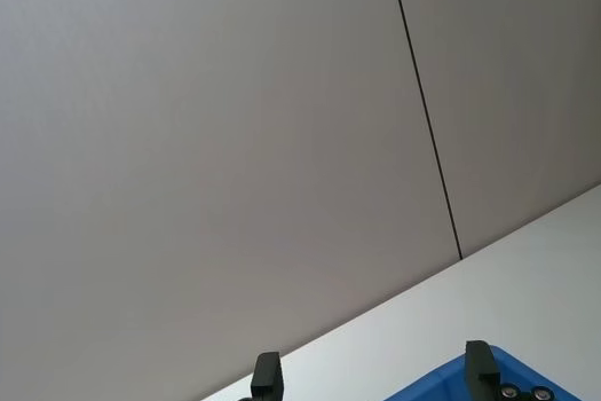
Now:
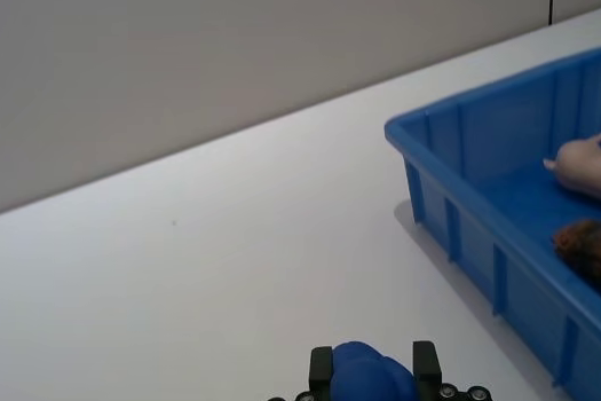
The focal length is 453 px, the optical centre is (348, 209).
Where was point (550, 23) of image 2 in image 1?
[460, 258]
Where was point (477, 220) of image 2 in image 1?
out of view
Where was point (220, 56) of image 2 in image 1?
[160, 350]
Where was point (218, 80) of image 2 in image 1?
[159, 371]
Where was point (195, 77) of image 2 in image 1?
[137, 373]
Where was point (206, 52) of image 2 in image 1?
[147, 349]
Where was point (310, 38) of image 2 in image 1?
[245, 316]
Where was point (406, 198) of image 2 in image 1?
out of view
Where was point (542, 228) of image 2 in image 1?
out of view
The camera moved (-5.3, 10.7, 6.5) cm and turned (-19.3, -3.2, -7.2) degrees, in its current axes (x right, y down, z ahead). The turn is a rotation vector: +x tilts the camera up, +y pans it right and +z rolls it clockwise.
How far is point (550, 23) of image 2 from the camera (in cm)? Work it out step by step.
Same point in image 1: (460, 258)
Lens distortion: small
Without the rotation = (460, 258) rotated by (19.3, 3.2, 7.2) degrees = (492, 119)
Parallax in y = 119 − 23 = 96 px
Pixels from centre = 119 − 209 = -90 px
Depth = (focal length × move down − pixels from centre × move ahead) ÷ parallax = (453 × 10.7 − (-90) × 6.5) ÷ 96 = (4847.1 − (-585)) ÷ 96 = 5432.1 ÷ 96 = 56.6 cm
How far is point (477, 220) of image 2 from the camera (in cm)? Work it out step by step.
Same point in image 1: out of view, so can't triangulate
Depth ≈ 19.1 cm
